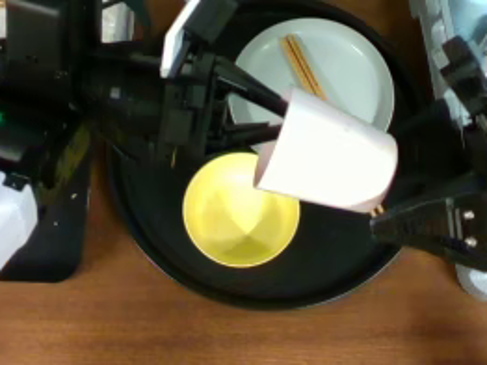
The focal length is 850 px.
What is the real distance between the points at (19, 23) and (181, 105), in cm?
11.6
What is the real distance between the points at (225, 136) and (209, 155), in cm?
2.0
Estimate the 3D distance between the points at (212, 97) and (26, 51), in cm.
12.9
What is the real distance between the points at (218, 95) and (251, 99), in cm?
2.5
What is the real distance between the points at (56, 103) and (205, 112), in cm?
10.1
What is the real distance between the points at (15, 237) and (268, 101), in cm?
19.4
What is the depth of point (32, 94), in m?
0.57
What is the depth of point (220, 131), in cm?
60.7
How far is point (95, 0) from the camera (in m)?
0.56
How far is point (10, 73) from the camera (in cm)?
56.3
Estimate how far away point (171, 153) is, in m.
0.57
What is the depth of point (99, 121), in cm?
59.9
